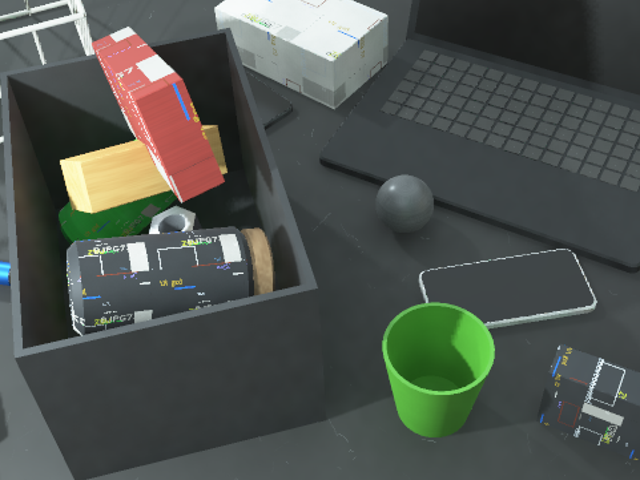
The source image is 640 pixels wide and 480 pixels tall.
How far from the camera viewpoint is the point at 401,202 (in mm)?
841

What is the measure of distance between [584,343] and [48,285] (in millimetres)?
444

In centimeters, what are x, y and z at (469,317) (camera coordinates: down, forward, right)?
(5.8, 71.5, 11.2)

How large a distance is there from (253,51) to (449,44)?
0.214m

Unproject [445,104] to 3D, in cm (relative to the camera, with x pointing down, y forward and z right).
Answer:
(-14.0, 97.6, 12.9)

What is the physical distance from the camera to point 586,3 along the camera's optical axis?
94.2 cm

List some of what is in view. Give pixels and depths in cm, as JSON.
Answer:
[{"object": "box", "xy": [159, 113], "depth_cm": 63.1}, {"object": "ball", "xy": [405, 204], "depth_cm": 84.0}]

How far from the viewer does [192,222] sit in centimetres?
78.9

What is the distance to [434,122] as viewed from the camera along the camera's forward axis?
95.7cm

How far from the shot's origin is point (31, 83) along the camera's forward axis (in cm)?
79.8

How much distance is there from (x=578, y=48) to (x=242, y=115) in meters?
0.372

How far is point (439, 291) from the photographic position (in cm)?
82.2

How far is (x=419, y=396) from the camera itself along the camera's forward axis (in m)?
0.681

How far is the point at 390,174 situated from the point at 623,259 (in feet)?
0.742

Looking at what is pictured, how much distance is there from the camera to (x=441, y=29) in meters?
1.027
